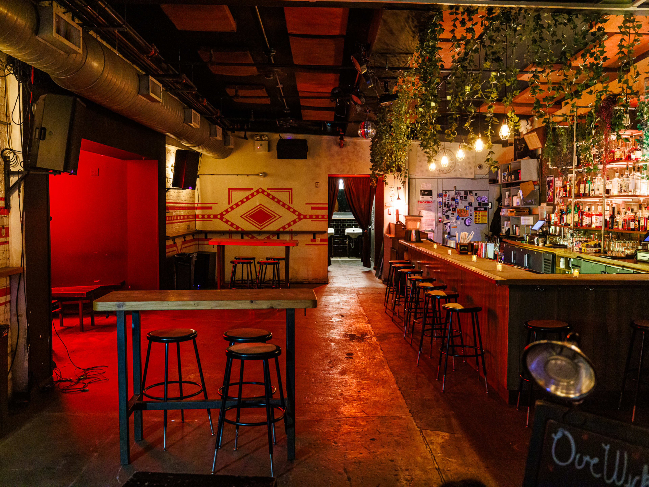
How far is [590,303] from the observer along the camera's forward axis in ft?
11.9

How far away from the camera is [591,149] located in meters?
6.31

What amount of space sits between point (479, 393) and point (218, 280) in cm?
501

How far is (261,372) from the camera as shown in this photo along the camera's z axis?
439cm

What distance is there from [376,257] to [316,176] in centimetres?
266

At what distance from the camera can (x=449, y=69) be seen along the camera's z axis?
5.81 m

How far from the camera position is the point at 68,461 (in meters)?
2.79

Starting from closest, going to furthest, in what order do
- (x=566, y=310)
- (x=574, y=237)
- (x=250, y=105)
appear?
(x=566, y=310) → (x=574, y=237) → (x=250, y=105)

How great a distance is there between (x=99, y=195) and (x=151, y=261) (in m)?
1.33

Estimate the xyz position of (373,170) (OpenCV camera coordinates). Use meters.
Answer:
(0.86, -1.28, 7.84)

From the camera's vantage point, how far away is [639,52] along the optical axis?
4879 mm

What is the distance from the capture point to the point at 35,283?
3.98 meters

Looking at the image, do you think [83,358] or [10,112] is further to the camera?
[83,358]

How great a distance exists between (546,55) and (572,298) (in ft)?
7.17

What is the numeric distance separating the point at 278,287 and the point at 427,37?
5844 mm

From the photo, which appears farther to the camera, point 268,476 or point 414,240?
point 414,240

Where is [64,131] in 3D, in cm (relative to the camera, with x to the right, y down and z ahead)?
(-222, -96, 379)

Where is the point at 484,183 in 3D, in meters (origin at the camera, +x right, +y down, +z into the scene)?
(3.78, -1.43, 10.51)

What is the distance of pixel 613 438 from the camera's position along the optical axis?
1604 millimetres

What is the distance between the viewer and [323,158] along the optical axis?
387 inches

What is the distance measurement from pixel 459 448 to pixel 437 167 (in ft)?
27.0

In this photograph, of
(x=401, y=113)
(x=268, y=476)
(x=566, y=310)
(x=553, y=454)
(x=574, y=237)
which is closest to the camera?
(x=553, y=454)
